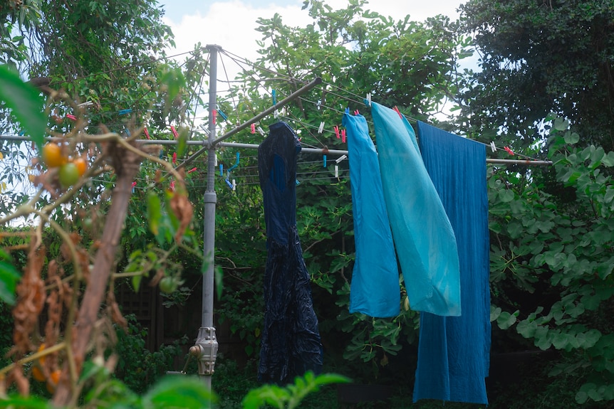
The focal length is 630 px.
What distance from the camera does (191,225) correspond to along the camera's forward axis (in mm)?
746

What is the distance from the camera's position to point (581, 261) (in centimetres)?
363

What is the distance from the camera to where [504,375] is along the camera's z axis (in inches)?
205

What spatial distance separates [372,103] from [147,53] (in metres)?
2.87

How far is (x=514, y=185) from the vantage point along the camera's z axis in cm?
498

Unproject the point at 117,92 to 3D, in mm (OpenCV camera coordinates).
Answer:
(-1352, -796, 4488)

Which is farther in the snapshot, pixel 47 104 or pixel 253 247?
pixel 253 247

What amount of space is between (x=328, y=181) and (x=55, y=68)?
2.21 m

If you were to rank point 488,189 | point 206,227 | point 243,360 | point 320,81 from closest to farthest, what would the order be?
1. point 320,81
2. point 206,227
3. point 488,189
4. point 243,360

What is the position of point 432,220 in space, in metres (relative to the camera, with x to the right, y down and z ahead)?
(0.53, 0.07, 2.68)

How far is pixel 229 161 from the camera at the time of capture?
5457 mm

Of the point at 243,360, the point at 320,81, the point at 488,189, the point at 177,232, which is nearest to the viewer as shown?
the point at 177,232

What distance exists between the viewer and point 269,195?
3.10 meters

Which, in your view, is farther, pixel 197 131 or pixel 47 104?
pixel 197 131

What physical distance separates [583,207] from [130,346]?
12.5 ft

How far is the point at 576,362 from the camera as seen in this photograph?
4324 mm

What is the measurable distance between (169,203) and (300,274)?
239cm

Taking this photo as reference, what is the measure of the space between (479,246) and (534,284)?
2.46 metres

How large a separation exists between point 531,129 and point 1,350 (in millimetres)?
4963

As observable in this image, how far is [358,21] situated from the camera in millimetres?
5426

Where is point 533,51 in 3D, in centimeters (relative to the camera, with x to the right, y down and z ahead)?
(194, -131, 540)

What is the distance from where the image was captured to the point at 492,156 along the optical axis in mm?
5277
